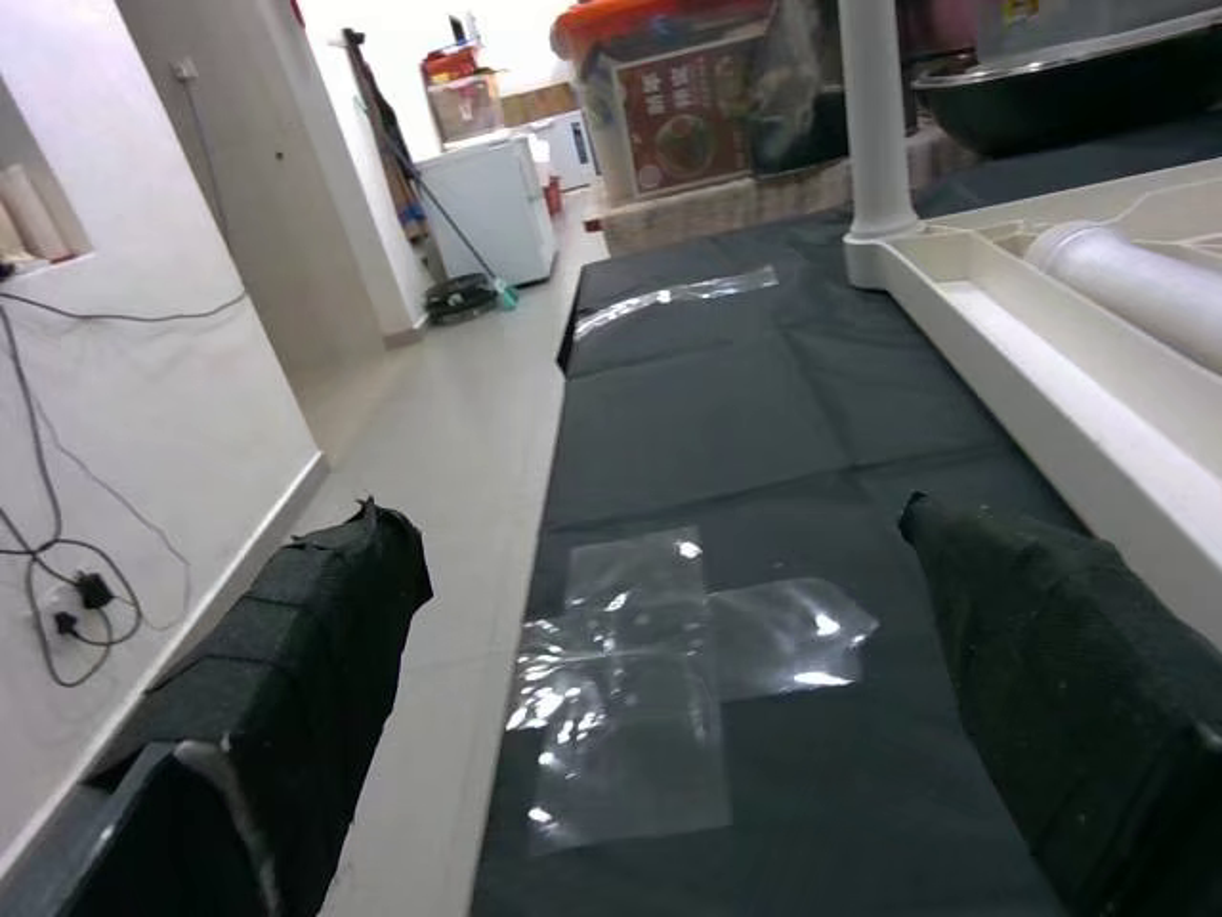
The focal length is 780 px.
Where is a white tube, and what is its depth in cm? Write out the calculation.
Position in the image: (884, 211)
Edge pixels: (848, 120), (903, 118)
Size in the image = √((903 − 848)² + (120 − 118)²) = 55 px
True size ≈ 3.6 cm
Depth = focal length × true size ÷ size in the image = 780 × 3.6 ÷ 55 = 51.1 cm
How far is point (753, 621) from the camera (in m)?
0.27
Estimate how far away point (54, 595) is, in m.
1.31
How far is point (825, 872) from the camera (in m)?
0.18
